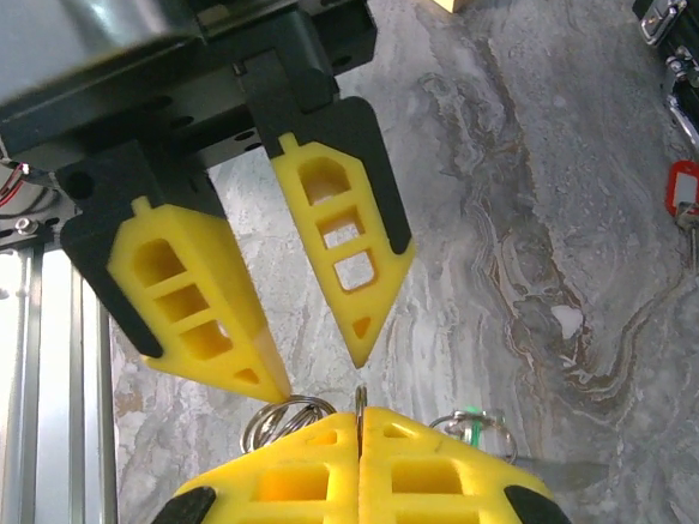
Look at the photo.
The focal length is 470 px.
Q1. Which lies at the greater depth: point (x=449, y=208) or point (x=209, y=287)?
[A] point (x=449, y=208) [B] point (x=209, y=287)
A1. [A] point (x=449, y=208)

Q2. The red key at (x=685, y=197) and point (x=542, y=479): which is further from the camera?
[A] point (x=542, y=479) [B] the red key at (x=685, y=197)
A2. [B] the red key at (x=685, y=197)

Q3. Which object has the greater depth, point (x=676, y=138) or point (x=536, y=473)?
[A] point (x=676, y=138) [B] point (x=536, y=473)
A3. [A] point (x=676, y=138)

Q4. What's the depth to point (x=291, y=380)?
[A] 8.7 centimetres [B] 15.9 centimetres [C] 29.2 centimetres
A4. [C] 29.2 centimetres

Q5. Estimate depth: point (x=632, y=154).
[A] 67.5 centimetres [B] 34.0 centimetres
A5. [B] 34.0 centimetres

Q6. Estimate the distance that separates point (x=291, y=380) and point (x=542, y=479).
[A] 33.7 centimetres [B] 15.5 centimetres
A6. [B] 15.5 centimetres

Q7. How far is the red key at (x=685, y=197) to point (x=676, y=138)?
[A] 3.0 centimetres [B] 5.3 centimetres [C] 9.3 centimetres
A7. [B] 5.3 centimetres

Q8. What is the true 3D distance from point (x=536, y=473) to point (x=209, y=287)?
[A] 35.6 centimetres [B] 54.7 centimetres [C] 23.2 centimetres
A8. [C] 23.2 centimetres

